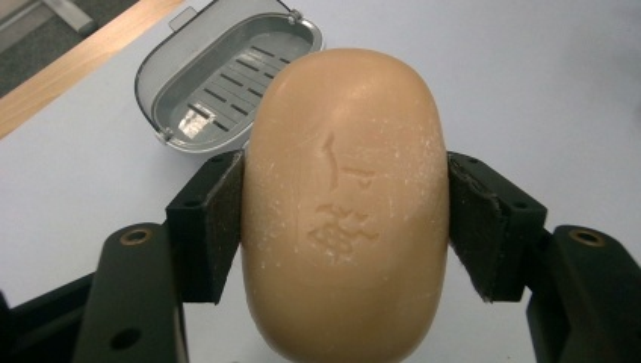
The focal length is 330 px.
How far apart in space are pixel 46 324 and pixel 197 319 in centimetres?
15.3

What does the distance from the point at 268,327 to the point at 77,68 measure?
1.134ft

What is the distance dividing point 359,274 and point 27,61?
5.232ft

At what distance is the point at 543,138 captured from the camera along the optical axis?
9.58 inches

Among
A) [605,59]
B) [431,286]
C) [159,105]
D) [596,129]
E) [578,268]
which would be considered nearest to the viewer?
[578,268]

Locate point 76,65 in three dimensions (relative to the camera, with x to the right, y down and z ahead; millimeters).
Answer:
(-234, -111, 312)

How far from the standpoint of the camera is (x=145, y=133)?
10.07 inches

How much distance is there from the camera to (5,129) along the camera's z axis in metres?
0.286

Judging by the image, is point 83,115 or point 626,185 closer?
point 626,185

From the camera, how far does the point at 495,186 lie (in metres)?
0.082

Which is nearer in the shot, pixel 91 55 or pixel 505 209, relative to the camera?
pixel 505 209

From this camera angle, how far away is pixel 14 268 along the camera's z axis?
219 millimetres

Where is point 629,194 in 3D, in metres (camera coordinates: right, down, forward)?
(0.215, 0.009, 0.226)

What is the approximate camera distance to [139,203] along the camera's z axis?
0.769ft

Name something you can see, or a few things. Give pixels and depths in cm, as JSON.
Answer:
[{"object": "dish", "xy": [219, 83], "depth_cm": 23.7}]

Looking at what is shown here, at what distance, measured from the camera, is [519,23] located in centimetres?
28.2

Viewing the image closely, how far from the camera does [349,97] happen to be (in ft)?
0.296

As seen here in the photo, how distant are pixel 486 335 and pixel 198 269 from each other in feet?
0.626
